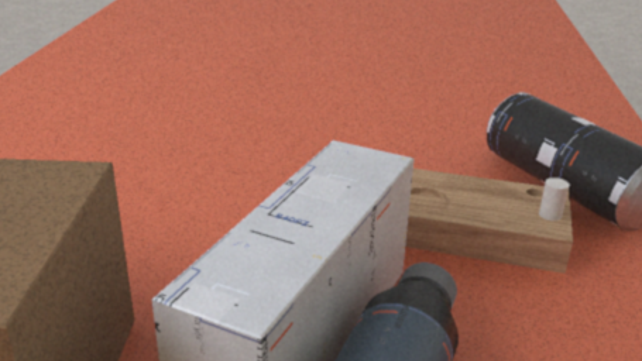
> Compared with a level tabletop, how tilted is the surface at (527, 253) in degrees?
90 deg.
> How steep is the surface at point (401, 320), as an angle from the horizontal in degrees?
2 deg.
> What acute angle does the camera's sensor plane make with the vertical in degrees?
28 deg.
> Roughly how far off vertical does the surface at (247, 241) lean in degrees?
90 deg.
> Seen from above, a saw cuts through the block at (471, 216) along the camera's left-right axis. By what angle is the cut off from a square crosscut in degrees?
76 deg.
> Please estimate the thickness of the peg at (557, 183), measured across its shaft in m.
0.014 m.
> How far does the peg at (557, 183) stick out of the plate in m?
0.022 m.
